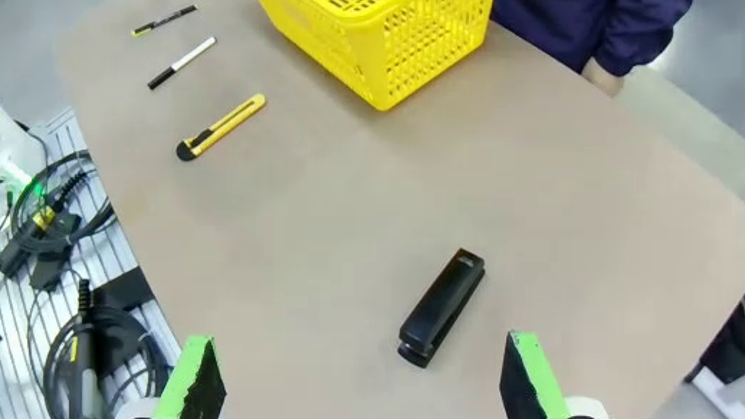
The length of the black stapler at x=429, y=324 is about 12.1 centimetres.
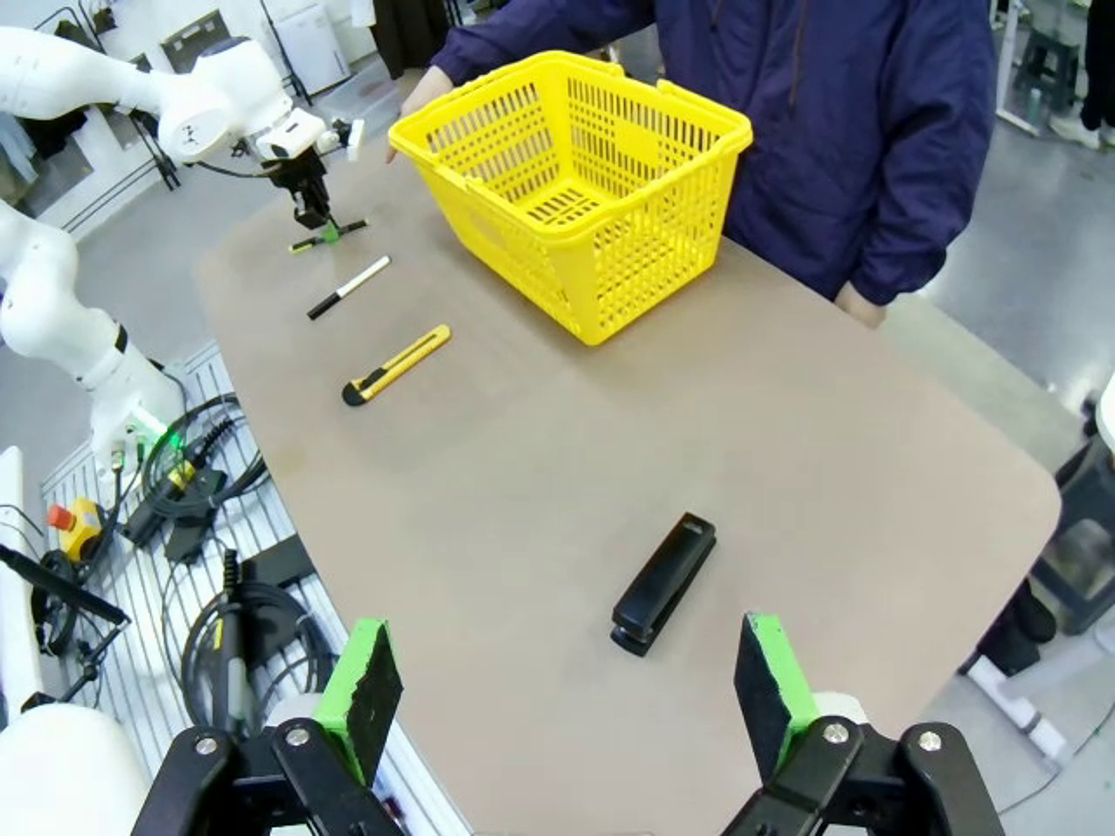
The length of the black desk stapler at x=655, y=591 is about 12.1 centimetres.
